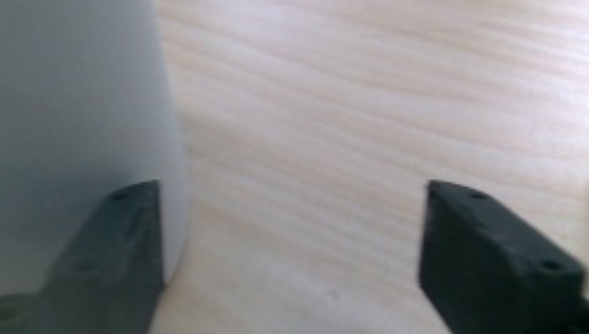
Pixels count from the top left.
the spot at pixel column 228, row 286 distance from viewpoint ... 14.7cm.
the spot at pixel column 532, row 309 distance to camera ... 7.4cm.
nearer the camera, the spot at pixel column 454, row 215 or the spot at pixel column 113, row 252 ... The spot at pixel column 113, row 252.
